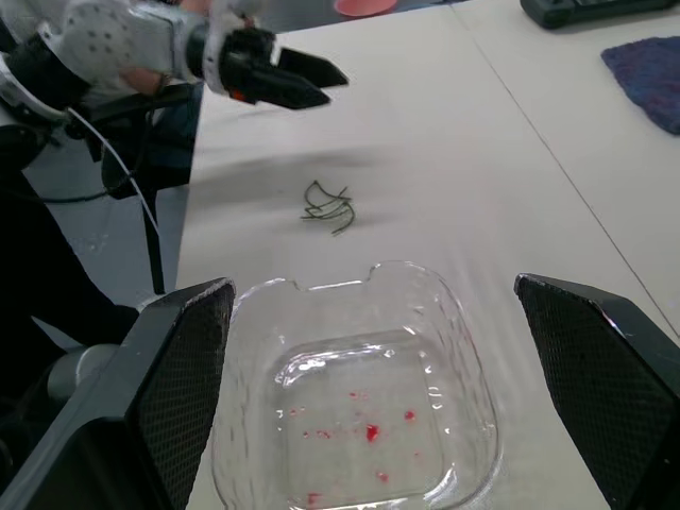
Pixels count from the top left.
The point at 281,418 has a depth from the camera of 29.7 cm.
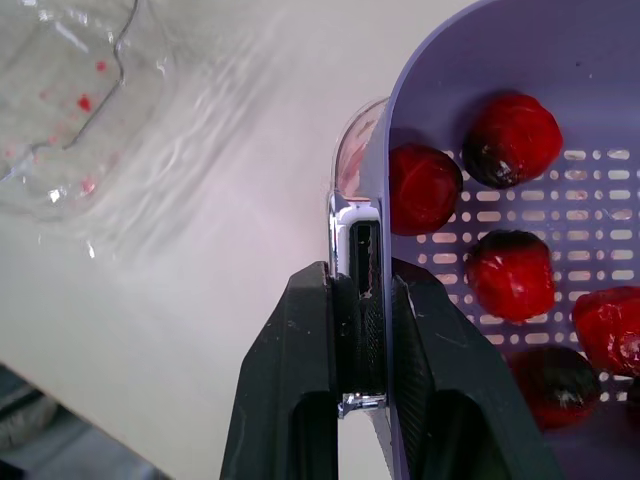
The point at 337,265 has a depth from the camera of 8.1 cm.
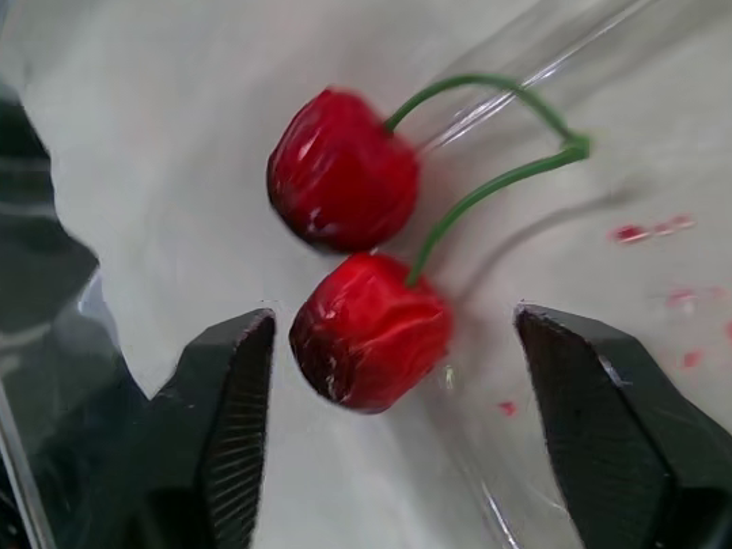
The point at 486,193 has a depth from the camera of 10.2 cm.
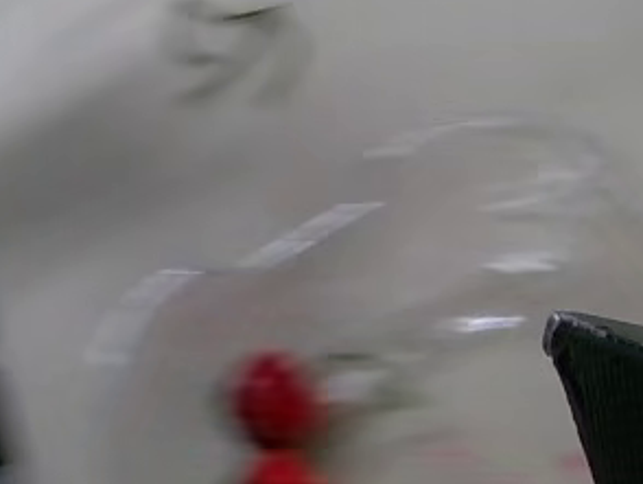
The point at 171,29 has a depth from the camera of 38.6 cm.
